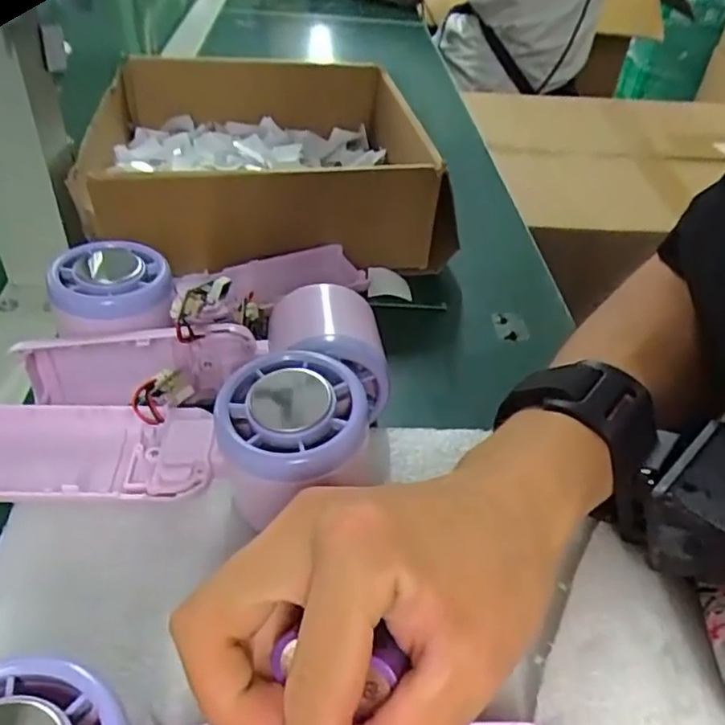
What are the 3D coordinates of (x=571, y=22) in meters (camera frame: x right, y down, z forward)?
(0.370, -0.602, 1.133)

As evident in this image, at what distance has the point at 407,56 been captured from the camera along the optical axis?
0.85 meters

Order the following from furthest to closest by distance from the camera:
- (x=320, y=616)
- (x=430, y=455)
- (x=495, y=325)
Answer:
(x=495, y=325)
(x=430, y=455)
(x=320, y=616)

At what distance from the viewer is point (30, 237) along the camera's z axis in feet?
1.20

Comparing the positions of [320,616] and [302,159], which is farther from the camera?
[302,159]

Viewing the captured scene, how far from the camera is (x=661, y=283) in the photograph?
320 millimetres

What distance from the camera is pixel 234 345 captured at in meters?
0.29

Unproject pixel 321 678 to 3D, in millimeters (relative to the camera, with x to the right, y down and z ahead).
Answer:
(-10, 76, 153)

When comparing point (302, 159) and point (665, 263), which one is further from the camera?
point (302, 159)

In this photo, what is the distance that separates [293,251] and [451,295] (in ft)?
0.34

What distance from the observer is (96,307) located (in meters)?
0.29

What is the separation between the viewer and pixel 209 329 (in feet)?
0.96

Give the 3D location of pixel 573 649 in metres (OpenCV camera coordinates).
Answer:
(0.071, 0.096, 0.214)

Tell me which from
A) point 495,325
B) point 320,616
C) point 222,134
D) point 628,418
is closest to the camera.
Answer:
point 320,616

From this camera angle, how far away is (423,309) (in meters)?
0.39

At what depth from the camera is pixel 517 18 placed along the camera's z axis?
1086 millimetres

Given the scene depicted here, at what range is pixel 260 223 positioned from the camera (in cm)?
36.7

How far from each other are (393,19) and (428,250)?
2.063 feet

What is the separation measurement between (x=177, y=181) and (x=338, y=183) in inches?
3.44

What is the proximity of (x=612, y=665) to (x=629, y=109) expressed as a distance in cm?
86.9

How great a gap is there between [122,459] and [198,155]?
27.4 cm

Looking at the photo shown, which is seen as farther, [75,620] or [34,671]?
[75,620]
